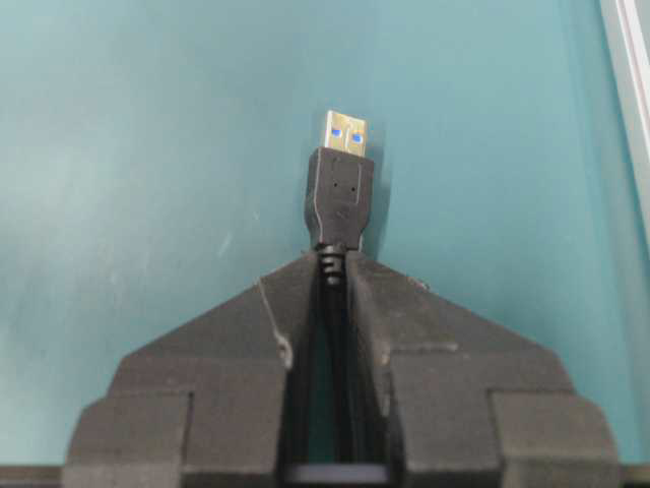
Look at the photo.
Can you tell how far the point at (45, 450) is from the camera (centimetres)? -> Roughly 15 centimetres.
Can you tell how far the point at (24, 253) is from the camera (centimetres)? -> Roughly 15 centimetres.
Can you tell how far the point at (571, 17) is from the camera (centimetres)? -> Roughly 18 centimetres.
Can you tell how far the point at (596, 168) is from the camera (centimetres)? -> Roughly 16 centimetres.
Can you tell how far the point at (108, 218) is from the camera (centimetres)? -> Roughly 15 centimetres.
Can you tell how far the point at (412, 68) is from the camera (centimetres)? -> Roughly 17 centimetres.
